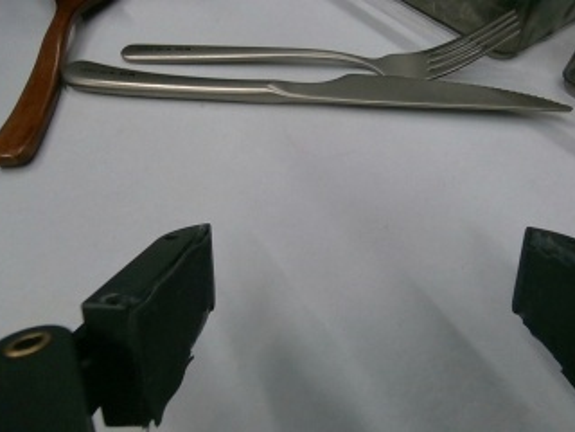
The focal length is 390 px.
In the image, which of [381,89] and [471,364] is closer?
[471,364]

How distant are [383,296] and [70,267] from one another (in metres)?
0.10

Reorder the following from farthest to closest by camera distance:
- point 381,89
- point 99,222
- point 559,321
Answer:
point 381,89
point 99,222
point 559,321

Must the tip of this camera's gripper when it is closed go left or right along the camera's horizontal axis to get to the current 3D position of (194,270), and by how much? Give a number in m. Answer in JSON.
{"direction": "left", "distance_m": 0.038}

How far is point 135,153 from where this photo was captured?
0.17 metres

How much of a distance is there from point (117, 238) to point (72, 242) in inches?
0.63

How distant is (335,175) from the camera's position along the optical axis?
0.15 metres

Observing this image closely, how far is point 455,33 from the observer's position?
0.20m

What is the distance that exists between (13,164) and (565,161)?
8.81 inches

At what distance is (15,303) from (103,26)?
0.17 metres

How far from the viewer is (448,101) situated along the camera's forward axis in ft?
0.53

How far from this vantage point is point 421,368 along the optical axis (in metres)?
0.11

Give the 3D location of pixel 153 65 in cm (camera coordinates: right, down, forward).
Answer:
(-6.7, -7.6, 20.5)

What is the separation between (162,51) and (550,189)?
19.2 cm

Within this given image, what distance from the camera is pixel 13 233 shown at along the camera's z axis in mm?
151

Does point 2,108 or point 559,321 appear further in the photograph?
point 2,108

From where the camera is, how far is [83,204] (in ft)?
0.51

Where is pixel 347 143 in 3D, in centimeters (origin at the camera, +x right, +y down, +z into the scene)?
(2.5, -3.0, 16.1)

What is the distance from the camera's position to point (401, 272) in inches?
4.86

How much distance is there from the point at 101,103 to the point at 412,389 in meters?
0.18

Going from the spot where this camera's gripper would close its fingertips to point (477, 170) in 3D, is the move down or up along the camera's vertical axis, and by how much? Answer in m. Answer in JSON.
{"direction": "up", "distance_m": 0.024}

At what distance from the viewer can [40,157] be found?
0.17 m

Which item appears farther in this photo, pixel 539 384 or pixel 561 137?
pixel 561 137

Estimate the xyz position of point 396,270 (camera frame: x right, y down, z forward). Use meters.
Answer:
(0.035, 0.018, 0.124)

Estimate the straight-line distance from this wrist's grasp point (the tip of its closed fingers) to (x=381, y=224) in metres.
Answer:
0.03

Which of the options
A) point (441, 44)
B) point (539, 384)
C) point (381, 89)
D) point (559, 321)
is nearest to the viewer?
point (559, 321)

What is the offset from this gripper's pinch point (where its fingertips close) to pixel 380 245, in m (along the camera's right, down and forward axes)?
(0.012, 0.003, 0.019)
